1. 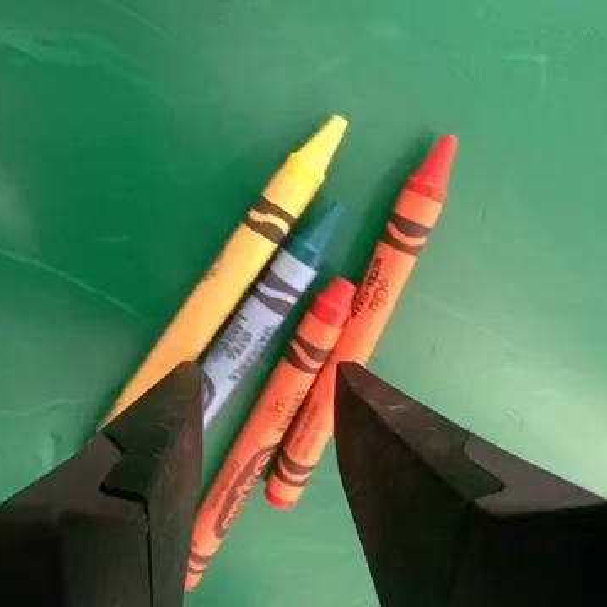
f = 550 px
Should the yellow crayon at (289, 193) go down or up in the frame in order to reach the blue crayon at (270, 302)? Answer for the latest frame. Down
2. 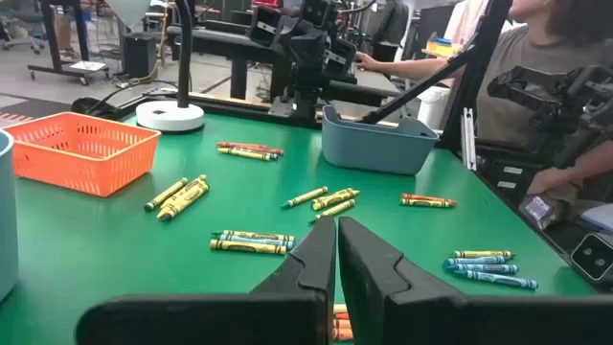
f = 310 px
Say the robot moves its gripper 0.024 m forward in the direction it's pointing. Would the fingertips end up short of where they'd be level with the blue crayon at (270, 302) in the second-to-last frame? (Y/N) N
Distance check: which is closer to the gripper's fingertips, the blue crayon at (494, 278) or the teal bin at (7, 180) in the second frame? The teal bin
